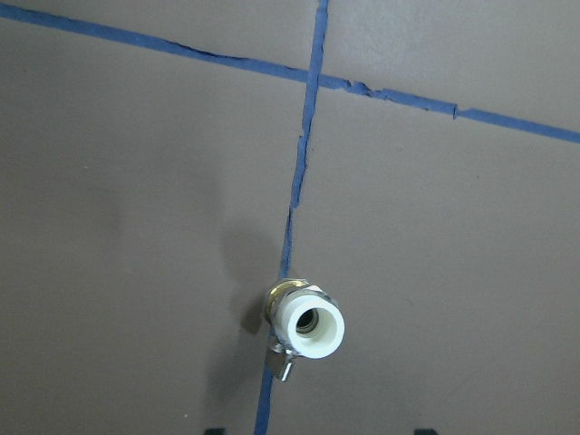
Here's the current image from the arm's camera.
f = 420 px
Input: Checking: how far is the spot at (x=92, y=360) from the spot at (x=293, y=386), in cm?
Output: 14.8
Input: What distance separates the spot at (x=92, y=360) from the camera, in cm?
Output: 29.9
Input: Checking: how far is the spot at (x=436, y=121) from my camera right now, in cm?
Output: 35.3
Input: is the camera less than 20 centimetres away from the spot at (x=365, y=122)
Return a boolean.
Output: False
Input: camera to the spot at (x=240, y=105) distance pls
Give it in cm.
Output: 32.4
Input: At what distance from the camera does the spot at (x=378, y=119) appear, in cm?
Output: 34.4
